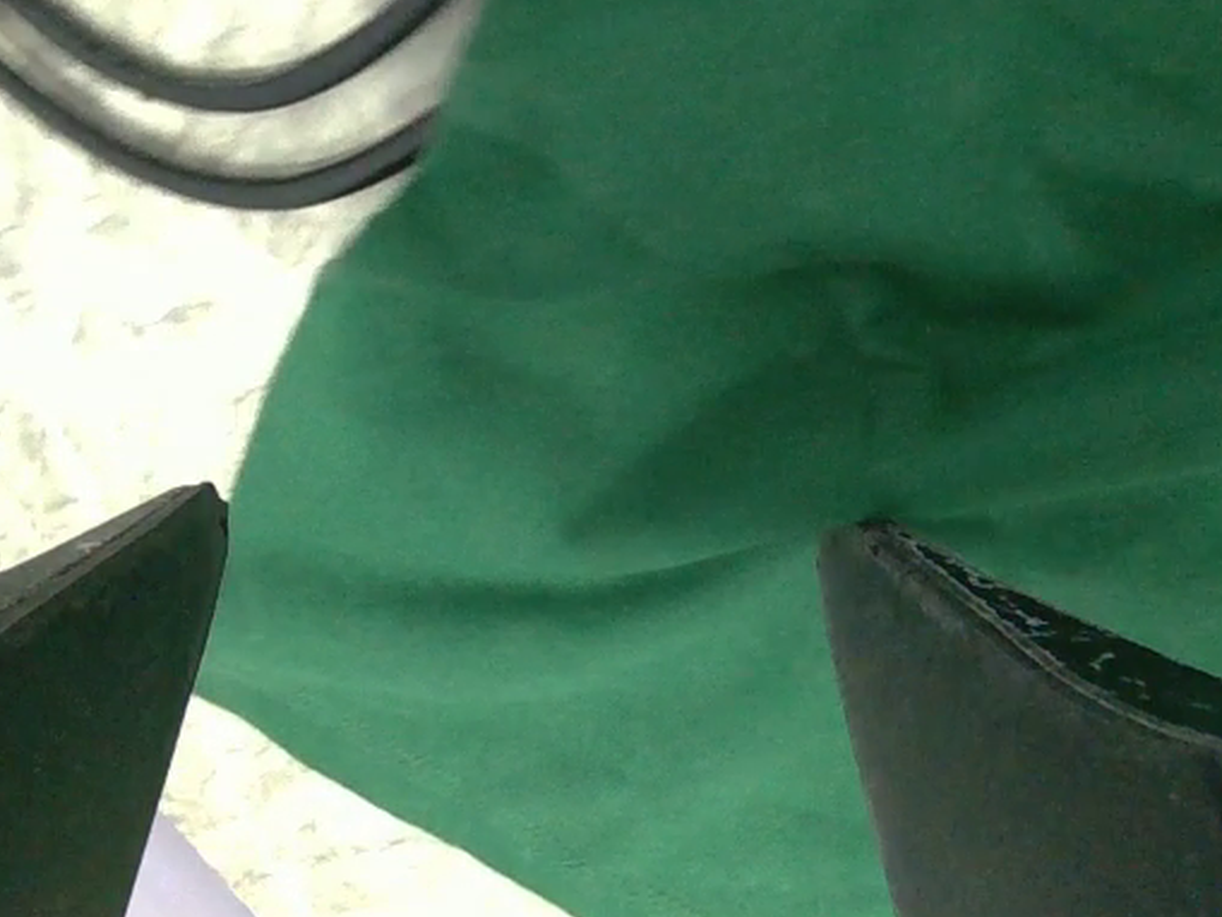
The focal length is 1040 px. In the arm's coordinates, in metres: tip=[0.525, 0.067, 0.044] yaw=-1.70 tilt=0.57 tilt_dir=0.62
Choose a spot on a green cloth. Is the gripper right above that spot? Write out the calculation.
Green cloth: at (990, 207)
Spot straight below the gripper: (569, 455)
Gap right in the image ≈ 0.054 m
Gap up in the image ≈ 0.047 m
Image right, in the arm's axes = (cos(yaw), sin(yaw)) = (cos(-1.70), sin(-1.70)) = (-0.129, -0.992)
Image up, in the arm's axes = (-sin(yaw), cos(yaw)) = (0.992, -0.129)
Move = gap right × image right + gap up × image up = 0.054 × (-0.129, -0.992) + 0.047 × (0.992, -0.129) = (0.040, -0.060) m
Target = tip + move = (0.525, 0.067) + (0.040, -0.060) = (0.565, 0.007) m
Distance to move = √(0.040² + (-0.060)²) = 0.072 m
Lined up (within 0.02 m)? 0.072 ≥ 0.02, so no
